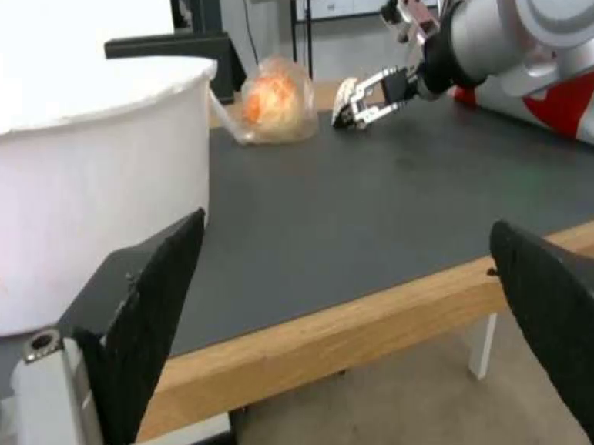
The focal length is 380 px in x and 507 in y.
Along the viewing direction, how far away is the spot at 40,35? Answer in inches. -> 27.5 in
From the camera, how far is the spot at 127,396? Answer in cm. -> 8.6 cm
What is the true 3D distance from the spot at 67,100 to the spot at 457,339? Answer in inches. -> 52.9 in
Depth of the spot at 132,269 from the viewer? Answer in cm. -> 9.5 cm
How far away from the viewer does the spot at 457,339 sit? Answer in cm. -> 134.8 cm
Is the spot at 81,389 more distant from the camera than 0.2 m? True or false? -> false
